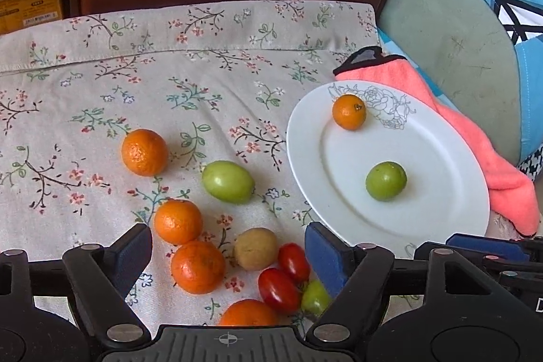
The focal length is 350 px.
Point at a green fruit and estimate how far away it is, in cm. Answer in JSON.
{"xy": [227, 181], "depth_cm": 23.2}
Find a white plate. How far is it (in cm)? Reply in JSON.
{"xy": [442, 201], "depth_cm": 26.8}
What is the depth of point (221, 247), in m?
0.221
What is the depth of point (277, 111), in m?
0.315
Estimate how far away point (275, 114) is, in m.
0.312
